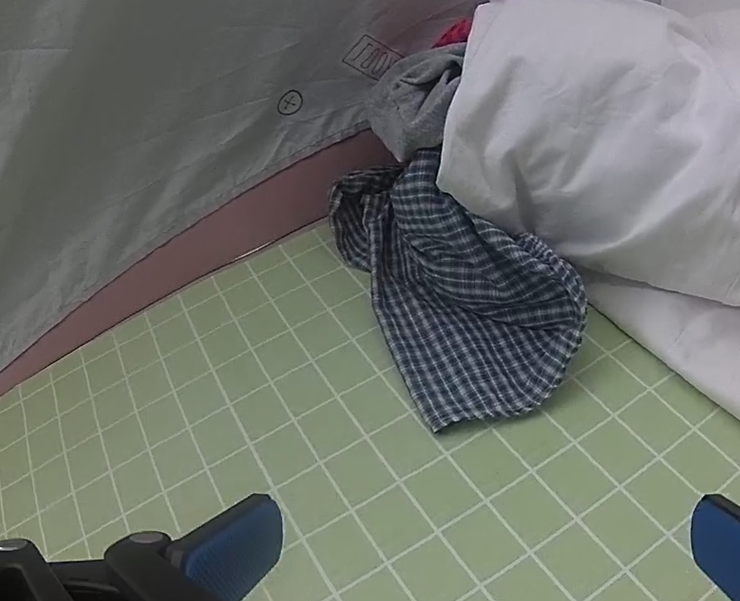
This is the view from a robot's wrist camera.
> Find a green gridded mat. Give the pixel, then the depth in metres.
(288, 414), 0.46 metres
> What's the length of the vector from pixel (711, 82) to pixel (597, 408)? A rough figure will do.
0.28 metres
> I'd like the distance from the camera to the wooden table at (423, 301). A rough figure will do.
The camera can't see the wooden table from here.
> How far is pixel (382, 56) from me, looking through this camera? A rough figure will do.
0.61 metres
